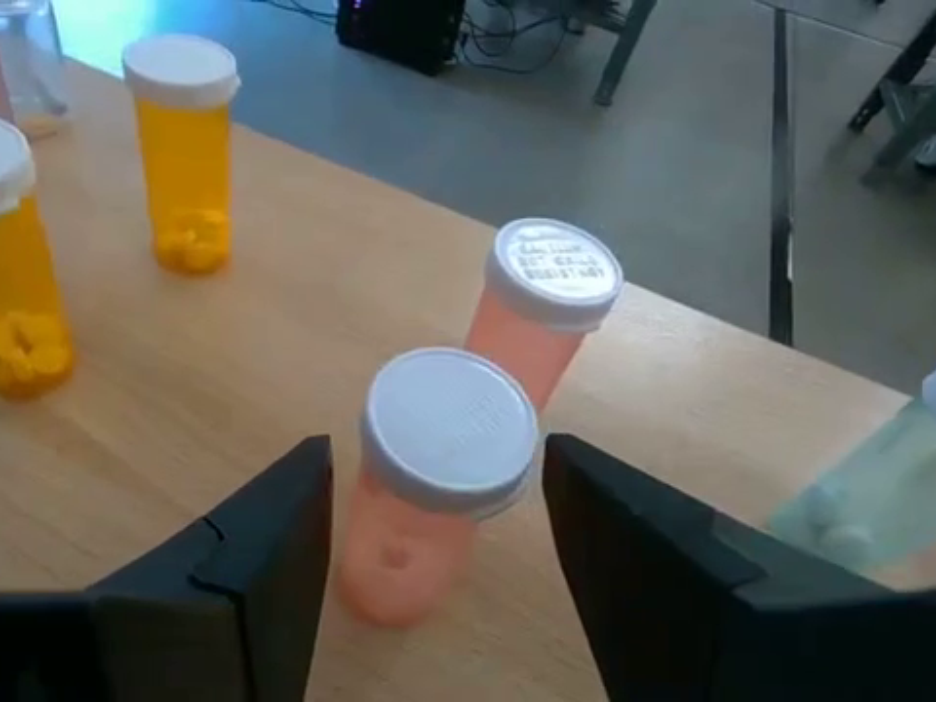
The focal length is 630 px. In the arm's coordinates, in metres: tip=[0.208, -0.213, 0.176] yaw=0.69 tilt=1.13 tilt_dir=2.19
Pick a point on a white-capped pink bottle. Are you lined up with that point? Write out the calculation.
White-capped pink bottle: at (426, 496)
Spot straight below the gripper: (450, 459)
Offset right in the picture ≈ -0.008 m
Offset up in the picture ≈ -0.016 m
Picture right, in the arm's axes = (cos(yaw), sin(yaw)) = (cos(0.69), sin(0.69)) = (0.771, 0.637)
Picture up, in the arm's axes = (-sin(yaw), cos(yaw)) = (-0.637, 0.771)
Move = offset right · picture right + offset up · picture up = -0.008 · (0.771, 0.637) + (-0.016) · (-0.637, 0.771) = (0.004, -0.017) m
Target = tip + move = (0.208, -0.213) + (0.004, -0.017) = (0.212, -0.230) m
Distance to move = √(0.004² + (-0.017)²) = 0.017 m
Lined up (within 0.02 m)? 0.017 < 0.02, so yes
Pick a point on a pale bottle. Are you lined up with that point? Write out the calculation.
Pale bottle: at (901, 470)
Spot straight below the gripper: (450, 459)
Offset right in the picture ≈ 0.096 m
Offset up in the picture ≈ 0.009 m
Picture right, in the arm's axes = (cos(yaw), sin(yaw)) = (cos(0.69), sin(0.69)) = (0.771, 0.637)
Picture up, in the arm's axes = (-sin(yaw), cos(yaw)) = (-0.637, 0.771)
Move = offset right · picture right + offset up · picture up = 0.096 · (0.771, 0.637) + 0.009 · (-0.637, 0.771) = (0.068, 0.068) m
Target = tip + move = (0.208, -0.213) + (0.068, 0.068) = (0.276, -0.145) m
Distance to move = √(0.068² + 0.068²) = 0.096 m
Lined up (within 0.02 m)? 0.096 ≥ 0.02, so no
